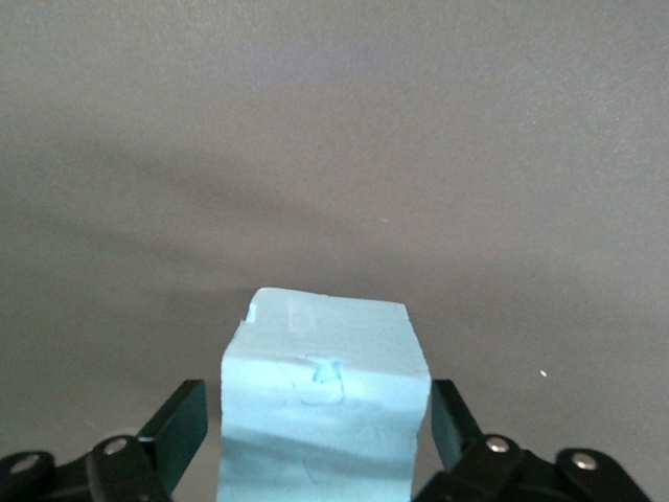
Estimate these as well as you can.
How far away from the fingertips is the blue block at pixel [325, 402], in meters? 0.049 m
